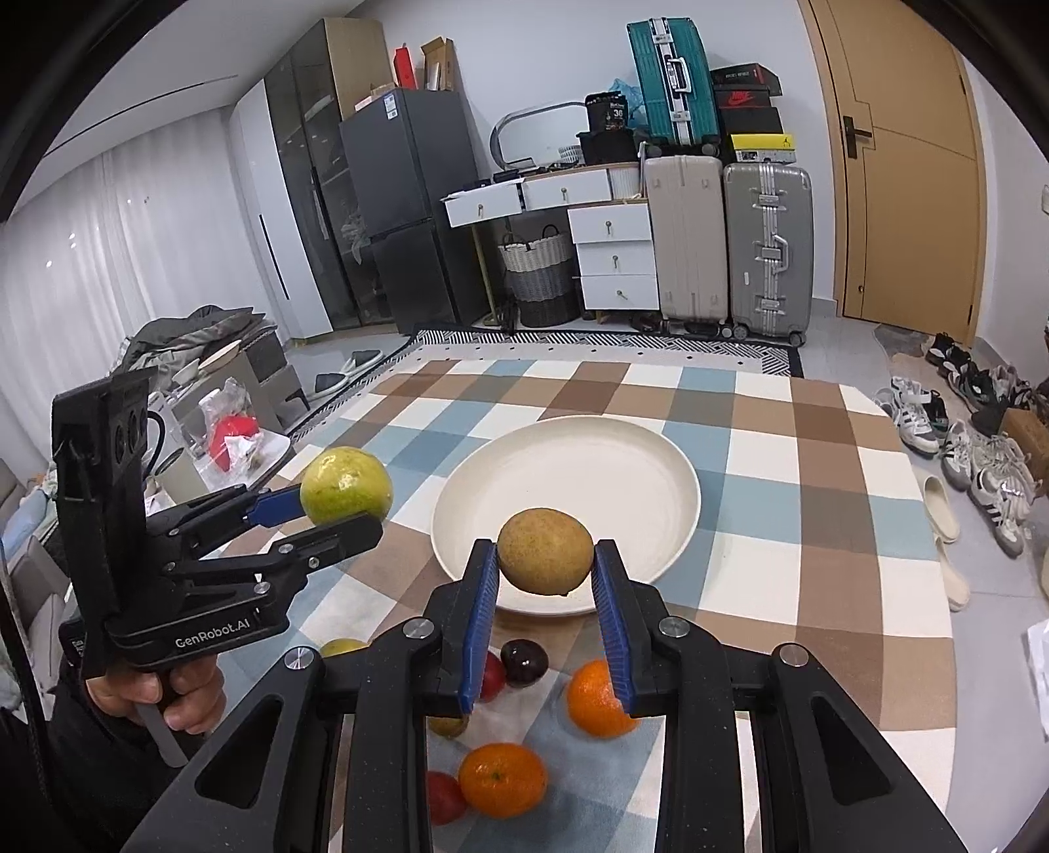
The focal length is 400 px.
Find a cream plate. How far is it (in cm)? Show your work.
Position in the image: (610, 472)
Opposite edges: (438, 496), (699, 500)
Apparent size = sqrt((699 - 438)^2 + (500 - 496)^2) = 261 px
True size ≈ 21.3 cm
Depth = focal length * true size / apparent size = 400 * 21.3 / 261 = 32.6 cm
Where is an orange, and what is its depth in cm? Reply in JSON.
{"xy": [500, 777], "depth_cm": 14.8}
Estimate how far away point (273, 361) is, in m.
1.652
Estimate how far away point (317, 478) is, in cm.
20.1
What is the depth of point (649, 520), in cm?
30.6
